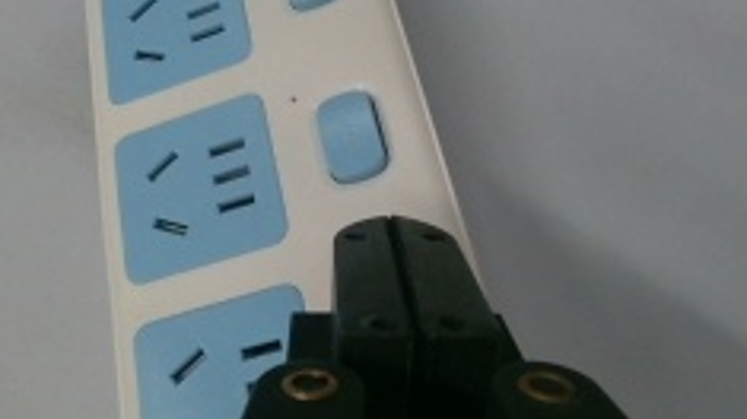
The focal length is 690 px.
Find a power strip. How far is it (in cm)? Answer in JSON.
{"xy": [268, 144], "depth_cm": 13.8}
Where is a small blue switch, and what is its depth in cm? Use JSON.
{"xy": [348, 115], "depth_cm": 13.4}
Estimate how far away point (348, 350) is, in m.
0.075
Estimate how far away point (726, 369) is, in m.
0.128
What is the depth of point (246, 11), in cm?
15.1
